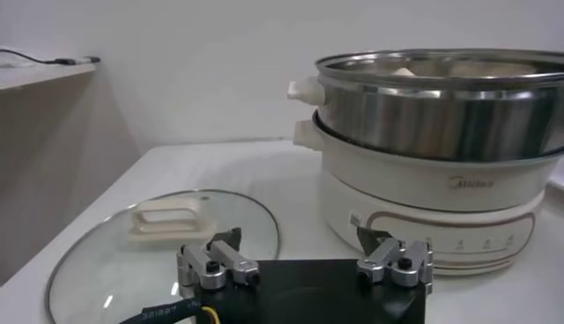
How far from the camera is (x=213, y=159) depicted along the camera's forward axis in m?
0.68

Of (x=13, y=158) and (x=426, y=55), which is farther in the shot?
(x=13, y=158)

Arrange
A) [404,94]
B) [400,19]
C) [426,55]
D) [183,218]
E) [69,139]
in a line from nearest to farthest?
[404,94], [183,218], [426,55], [400,19], [69,139]

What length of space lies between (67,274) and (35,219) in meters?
0.72

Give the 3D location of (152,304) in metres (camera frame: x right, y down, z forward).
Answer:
(-0.149, 0.157, 0.331)

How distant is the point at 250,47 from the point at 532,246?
634 mm

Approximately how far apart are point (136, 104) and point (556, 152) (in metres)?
0.80

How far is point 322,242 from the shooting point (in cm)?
41.1

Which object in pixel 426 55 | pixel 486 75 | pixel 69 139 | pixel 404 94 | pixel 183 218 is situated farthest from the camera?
pixel 69 139

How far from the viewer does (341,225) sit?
382mm

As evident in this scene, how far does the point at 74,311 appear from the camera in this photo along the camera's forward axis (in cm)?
32.6

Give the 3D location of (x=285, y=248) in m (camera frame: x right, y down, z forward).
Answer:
(0.005, 0.113, 0.402)

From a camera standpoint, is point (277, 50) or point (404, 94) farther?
point (277, 50)

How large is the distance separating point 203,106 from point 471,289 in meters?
0.66

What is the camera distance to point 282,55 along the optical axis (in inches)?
26.94

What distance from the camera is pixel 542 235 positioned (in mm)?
400

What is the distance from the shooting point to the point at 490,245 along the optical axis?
300mm

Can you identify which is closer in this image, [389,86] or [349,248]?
[389,86]

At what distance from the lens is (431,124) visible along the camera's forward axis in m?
0.26

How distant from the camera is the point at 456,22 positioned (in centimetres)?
64.2

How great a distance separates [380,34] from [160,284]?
0.66m

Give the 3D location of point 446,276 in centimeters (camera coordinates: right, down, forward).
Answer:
(19.3, 12.8, 33.9)

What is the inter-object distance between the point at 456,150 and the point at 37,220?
3.749 feet
